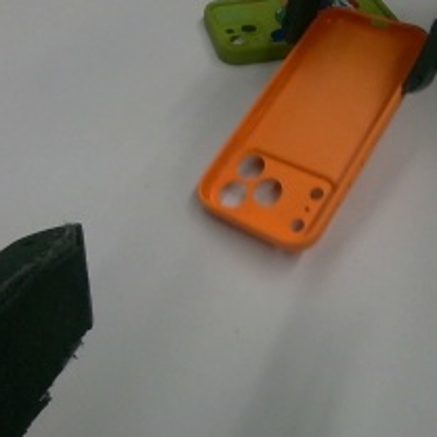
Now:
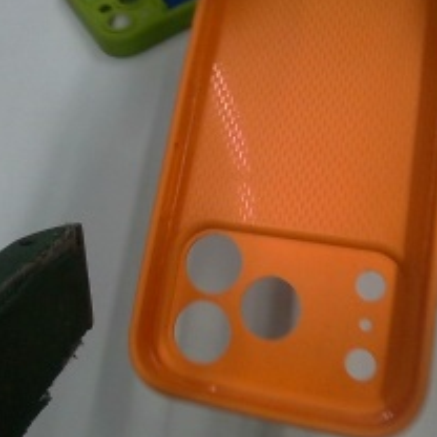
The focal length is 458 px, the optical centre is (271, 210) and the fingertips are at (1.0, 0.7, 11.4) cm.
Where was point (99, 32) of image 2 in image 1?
[221, 44]
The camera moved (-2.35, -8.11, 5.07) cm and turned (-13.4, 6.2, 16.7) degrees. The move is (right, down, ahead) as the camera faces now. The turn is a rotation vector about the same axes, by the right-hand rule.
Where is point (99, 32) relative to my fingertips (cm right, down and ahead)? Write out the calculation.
Same point in image 1: (221, 44)
Lens distortion: small
With the camera's turn undone = (221, 44) rotated by (13.4, -6.2, -16.7) degrees = (91, -62)
Shift in y = -62 - 32 = -94 px
Pixels from centre = -62 - 210 = -272 px
Depth = (focal length * move down - pixels from centre * move ahead) / shift = (458 * (-8.11) - (-272) * 5.07) / (-94) = (-3714.38 - (-1379.04)) / (-94) = -2335.34 / (-94) = 24.8 cm
Right of the camera = (x - centre x) * depth / focal length = (99 - 271) * 24.8 / 458 = -9.3 cm
Down from the camera = (y - centre y) * depth / focal length = (32 - 210) * 24.8 / 458 = -9.6 cm
Offset = (right, down, depth) - fingertips = (-9.3, -9.6, 24.8) - (1.0, 0.7, 11.4) = (-10.3, -10.3, 13.4) cm
Between the fingers? no
